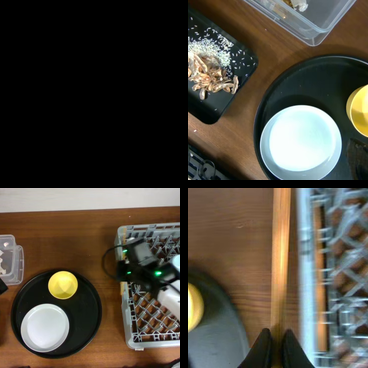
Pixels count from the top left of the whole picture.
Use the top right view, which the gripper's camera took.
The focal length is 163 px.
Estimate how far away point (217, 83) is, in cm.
37.3
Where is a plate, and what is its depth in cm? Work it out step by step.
Location: (301, 142)
Edges: (260, 142), (341, 142)
Apparent span = 341 - 260 = 81 px
True span ≈ 18.7 cm
Depth = focal length · true span / apparent span = 163 · 18.7 / 81 = 37.6 cm
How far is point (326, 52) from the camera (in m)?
0.379
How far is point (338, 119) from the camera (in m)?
0.386
